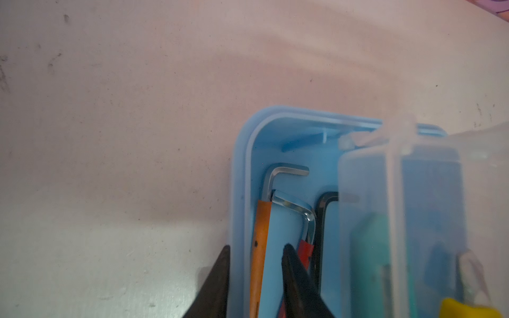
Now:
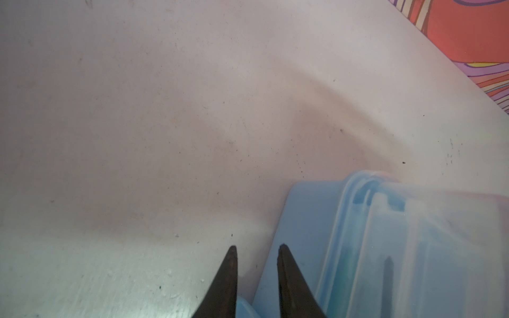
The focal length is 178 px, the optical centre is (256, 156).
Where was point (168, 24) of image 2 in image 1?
[98, 80]
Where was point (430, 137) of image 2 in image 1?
[449, 109]
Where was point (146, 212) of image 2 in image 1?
[115, 291]
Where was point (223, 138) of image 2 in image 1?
[186, 189]
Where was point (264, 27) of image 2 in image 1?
[213, 44]
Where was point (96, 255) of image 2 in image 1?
out of view
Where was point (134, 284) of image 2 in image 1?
out of view
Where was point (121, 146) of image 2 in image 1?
[73, 232]
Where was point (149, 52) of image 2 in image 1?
[82, 119]
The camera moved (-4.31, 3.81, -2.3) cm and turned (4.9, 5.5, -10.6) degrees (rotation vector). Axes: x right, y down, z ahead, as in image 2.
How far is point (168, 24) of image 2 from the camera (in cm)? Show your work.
In image 1: (98, 80)
Lens distortion: small, but non-square pixels can throw off triangulation
Estimated depth ~ 14.3 cm
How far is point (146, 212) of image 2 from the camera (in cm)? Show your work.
In image 1: (115, 291)
Lens distortion: small, but non-square pixels can throw off triangulation
Estimated depth ~ 12.6 cm
